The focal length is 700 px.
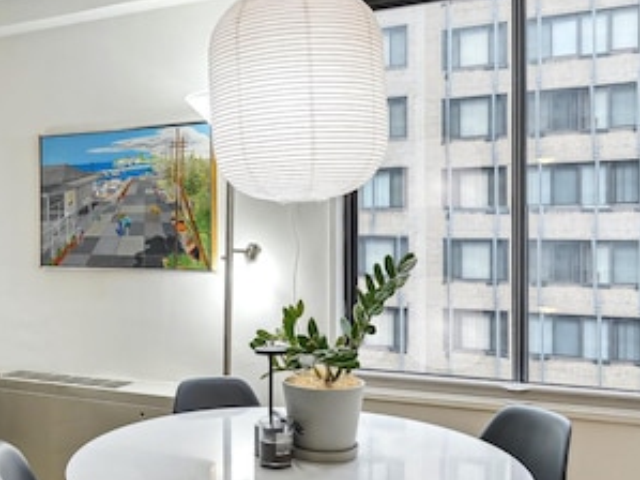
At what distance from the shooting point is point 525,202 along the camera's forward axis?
2.90 meters

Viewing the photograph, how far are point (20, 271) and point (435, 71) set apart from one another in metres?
2.35

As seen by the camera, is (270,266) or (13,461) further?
(270,266)

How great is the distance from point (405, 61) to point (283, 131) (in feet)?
5.11

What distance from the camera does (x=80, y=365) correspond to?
11.5 ft

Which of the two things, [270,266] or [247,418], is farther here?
[270,266]

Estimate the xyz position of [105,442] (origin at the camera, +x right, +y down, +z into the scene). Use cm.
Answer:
(-59, 56, 185)

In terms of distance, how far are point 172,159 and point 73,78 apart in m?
0.77

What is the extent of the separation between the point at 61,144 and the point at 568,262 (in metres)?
2.47

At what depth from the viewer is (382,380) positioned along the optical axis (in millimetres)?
2949

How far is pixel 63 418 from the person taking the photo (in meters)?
3.23

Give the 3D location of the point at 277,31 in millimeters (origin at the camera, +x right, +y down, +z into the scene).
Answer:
(-111, -508, 1728)

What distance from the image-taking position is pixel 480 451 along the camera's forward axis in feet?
6.31

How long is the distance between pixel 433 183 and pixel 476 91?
408mm

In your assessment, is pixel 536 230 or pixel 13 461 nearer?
pixel 13 461

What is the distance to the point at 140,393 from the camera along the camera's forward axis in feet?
10.2

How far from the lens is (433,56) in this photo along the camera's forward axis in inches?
121

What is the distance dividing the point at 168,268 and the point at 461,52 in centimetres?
163

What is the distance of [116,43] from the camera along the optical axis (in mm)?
3462

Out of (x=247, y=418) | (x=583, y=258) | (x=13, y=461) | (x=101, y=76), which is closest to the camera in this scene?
(x=13, y=461)

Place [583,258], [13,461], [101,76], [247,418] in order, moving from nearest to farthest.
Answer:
[13,461]
[247,418]
[583,258]
[101,76]

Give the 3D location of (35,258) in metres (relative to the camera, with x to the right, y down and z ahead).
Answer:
(-1.53, 0.10, 3.61)

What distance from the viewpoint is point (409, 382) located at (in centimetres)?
293
